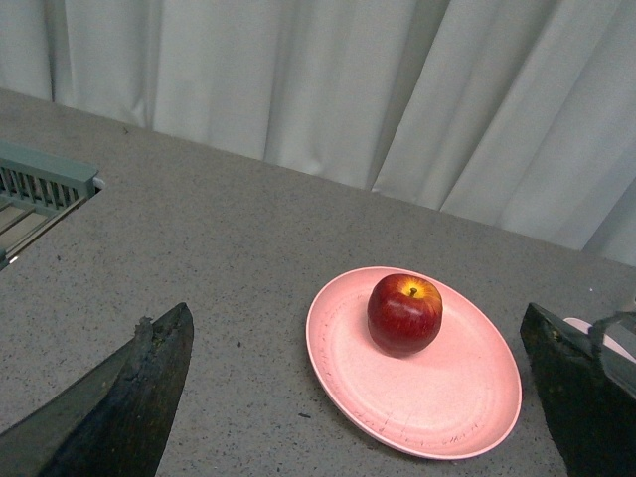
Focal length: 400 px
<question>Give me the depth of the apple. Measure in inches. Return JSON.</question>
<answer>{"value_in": 15}</answer>
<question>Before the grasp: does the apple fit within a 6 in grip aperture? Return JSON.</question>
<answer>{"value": true}</answer>
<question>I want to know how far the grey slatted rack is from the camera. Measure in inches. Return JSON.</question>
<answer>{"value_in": 23}</answer>
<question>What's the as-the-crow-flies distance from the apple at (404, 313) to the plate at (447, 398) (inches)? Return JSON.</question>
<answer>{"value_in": 4}</answer>
